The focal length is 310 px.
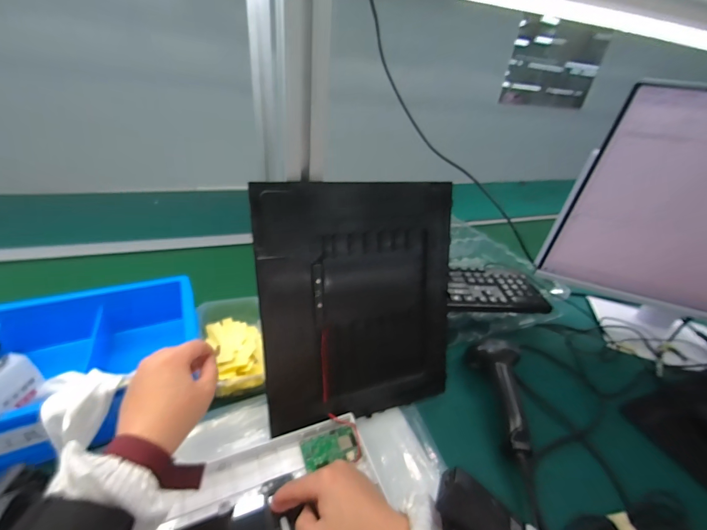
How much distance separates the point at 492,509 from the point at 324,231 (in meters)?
0.28

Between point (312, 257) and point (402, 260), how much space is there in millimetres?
115

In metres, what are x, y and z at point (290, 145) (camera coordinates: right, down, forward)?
(-0.062, -0.118, 0.303)

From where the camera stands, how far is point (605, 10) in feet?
1.51

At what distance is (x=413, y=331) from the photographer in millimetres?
401

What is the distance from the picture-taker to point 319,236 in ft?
1.09

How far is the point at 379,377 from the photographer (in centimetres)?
39.5

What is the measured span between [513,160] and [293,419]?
71.4 centimetres

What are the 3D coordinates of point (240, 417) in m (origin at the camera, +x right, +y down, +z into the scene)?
(-0.140, 0.189, 0.380)

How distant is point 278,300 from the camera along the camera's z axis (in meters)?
0.32

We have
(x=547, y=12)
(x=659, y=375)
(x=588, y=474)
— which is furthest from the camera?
(x=547, y=12)

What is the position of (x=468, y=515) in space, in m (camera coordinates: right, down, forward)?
(0.089, 0.194, 0.239)

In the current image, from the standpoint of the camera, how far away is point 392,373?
40.1 centimetres

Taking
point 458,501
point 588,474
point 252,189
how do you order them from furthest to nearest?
point 588,474, point 252,189, point 458,501

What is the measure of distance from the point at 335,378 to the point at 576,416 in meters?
0.32

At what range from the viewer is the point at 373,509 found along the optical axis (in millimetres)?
258

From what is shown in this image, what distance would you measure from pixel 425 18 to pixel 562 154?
477mm

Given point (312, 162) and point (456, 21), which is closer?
point (312, 162)

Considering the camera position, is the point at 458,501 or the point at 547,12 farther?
the point at 547,12

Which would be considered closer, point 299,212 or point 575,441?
point 299,212

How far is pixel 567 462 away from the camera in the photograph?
38.6 centimetres

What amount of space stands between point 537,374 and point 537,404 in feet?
0.15

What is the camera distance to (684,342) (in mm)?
480
